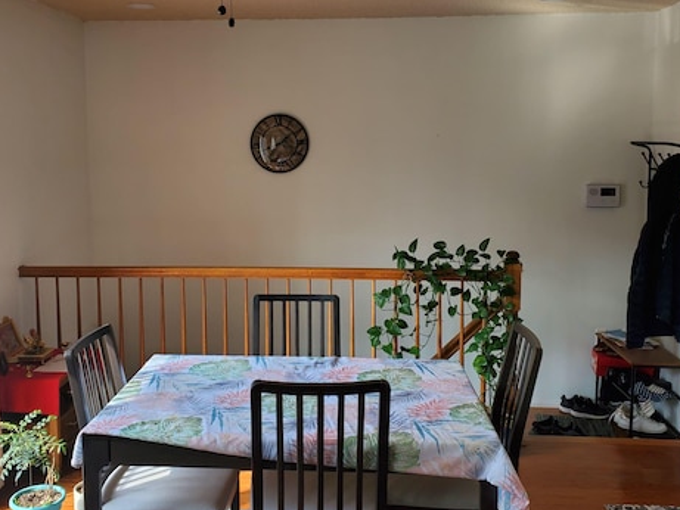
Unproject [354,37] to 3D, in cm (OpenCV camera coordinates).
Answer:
(11, -156, 507)

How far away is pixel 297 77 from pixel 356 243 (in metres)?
1.29

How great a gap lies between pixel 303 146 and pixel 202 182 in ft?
2.59

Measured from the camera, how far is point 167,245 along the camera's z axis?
5294 millimetres

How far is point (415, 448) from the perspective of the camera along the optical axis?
2159 mm

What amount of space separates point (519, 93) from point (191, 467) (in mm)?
3737

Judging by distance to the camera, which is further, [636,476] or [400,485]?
[636,476]

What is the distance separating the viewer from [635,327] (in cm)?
458

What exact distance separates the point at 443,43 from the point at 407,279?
2048mm

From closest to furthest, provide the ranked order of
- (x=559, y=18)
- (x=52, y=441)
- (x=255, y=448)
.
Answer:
(x=255, y=448) < (x=52, y=441) < (x=559, y=18)

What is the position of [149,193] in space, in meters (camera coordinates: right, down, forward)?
(-1.42, -0.46, 5.25)

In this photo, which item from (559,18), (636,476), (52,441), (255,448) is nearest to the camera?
(255,448)

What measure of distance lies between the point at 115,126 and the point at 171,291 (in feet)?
4.24

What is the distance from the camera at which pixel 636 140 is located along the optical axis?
5.13 m

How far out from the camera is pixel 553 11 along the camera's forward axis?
16.0 feet

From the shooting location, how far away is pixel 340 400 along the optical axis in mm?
2011

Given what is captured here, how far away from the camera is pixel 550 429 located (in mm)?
4820

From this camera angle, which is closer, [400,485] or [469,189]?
[400,485]

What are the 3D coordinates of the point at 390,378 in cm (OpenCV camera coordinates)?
(19, 46, 274)

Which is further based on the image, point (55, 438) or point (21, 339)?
point (21, 339)

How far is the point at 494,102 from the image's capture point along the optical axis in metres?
5.12

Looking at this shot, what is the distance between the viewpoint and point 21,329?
406 cm

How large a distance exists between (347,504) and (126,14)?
149 inches
